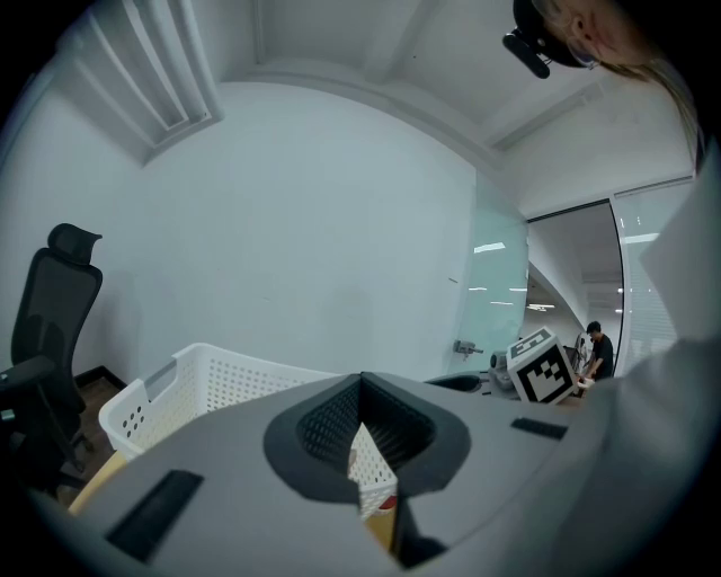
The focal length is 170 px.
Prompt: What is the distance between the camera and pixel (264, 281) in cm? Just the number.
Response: 76.4

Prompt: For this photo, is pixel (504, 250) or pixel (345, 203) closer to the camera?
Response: pixel (345, 203)

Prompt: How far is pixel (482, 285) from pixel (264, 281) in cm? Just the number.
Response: 144.1

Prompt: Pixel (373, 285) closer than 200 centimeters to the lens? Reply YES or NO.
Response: YES

